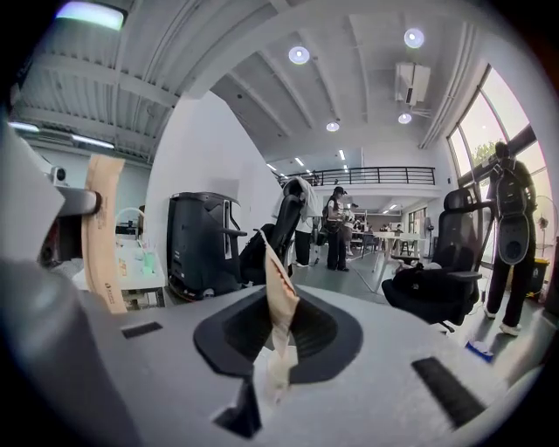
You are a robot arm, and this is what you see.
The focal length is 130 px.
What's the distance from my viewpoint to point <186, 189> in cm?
148

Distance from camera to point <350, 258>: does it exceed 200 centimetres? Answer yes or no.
Yes.

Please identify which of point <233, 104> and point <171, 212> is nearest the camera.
point <171, 212>

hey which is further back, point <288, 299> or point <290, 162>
point <290, 162>

